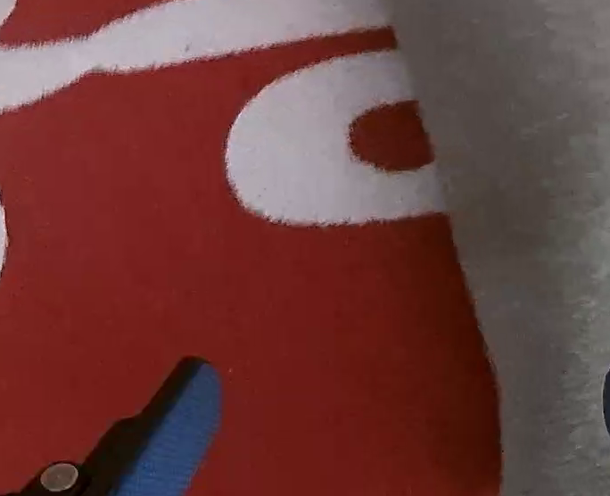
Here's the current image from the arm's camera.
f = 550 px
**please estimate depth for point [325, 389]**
Roughly 17.0 centimetres.

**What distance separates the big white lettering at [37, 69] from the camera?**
Roughly 19.3 centimetres.

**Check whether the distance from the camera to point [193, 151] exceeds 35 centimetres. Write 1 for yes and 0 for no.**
0

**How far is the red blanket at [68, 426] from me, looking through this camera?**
Roughly 16.8 centimetres.

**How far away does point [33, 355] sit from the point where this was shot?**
Roughly 17.3 centimetres.

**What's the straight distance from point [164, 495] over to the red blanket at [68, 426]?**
Roughly 9.7 centimetres.

